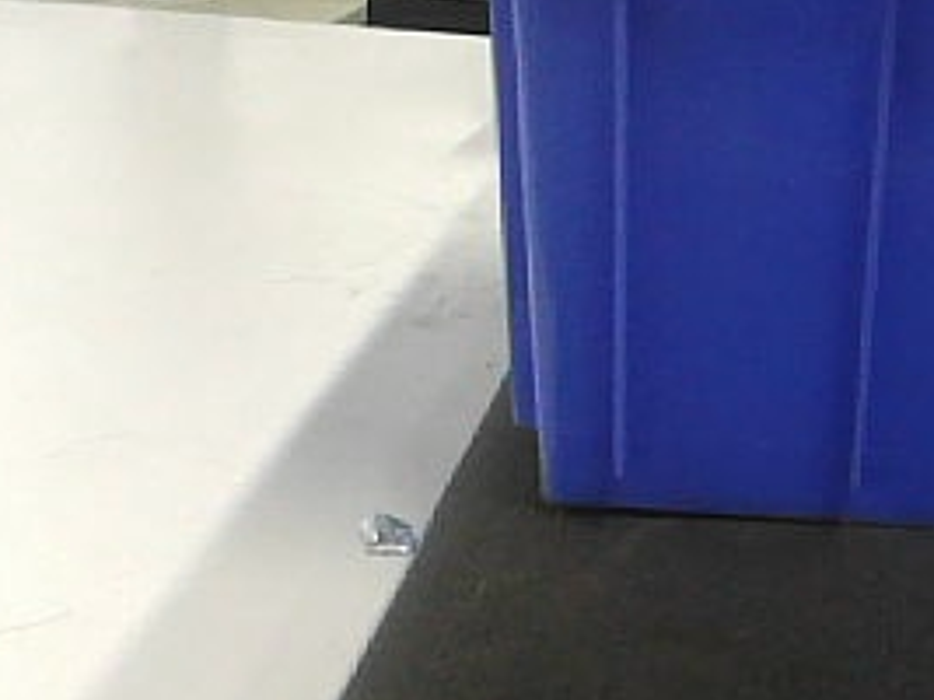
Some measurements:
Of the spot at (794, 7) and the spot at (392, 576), the spot at (392, 576) is lower.
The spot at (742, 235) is 0.086m above the work surface.
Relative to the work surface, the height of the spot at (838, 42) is 0.137m.
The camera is 0.221m above the work surface.
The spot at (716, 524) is 0.000m above the work surface.
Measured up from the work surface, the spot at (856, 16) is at 0.143m.
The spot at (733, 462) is 0.019m above the work surface.
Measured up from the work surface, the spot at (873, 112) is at 0.120m.
